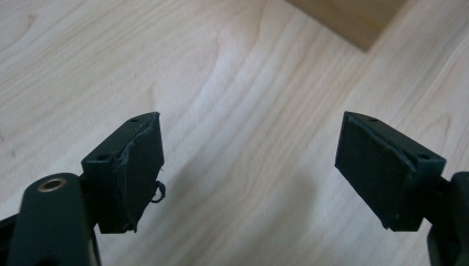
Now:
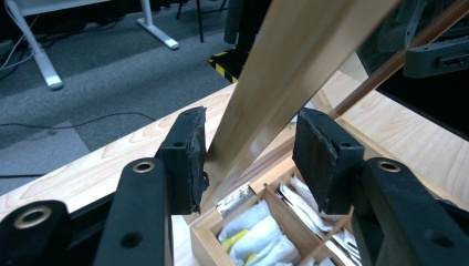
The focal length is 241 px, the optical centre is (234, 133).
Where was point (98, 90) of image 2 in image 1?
out of view
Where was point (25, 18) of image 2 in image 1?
out of view
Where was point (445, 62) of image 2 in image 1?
moved
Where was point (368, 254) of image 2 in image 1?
on the gripper
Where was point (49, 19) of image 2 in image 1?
out of view
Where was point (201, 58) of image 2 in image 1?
out of view
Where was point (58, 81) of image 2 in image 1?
out of view
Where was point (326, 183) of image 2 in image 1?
on the gripper
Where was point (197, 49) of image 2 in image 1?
out of view
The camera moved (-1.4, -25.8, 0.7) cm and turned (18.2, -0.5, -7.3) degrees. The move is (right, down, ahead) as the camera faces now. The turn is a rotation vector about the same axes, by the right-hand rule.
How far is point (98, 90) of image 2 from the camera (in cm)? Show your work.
In image 1: out of view, so can't triangulate
Depth by eye ≈ 137.9 cm
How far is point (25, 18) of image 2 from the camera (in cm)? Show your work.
In image 1: out of view, so can't triangulate
Depth by eye ≈ 149.2 cm
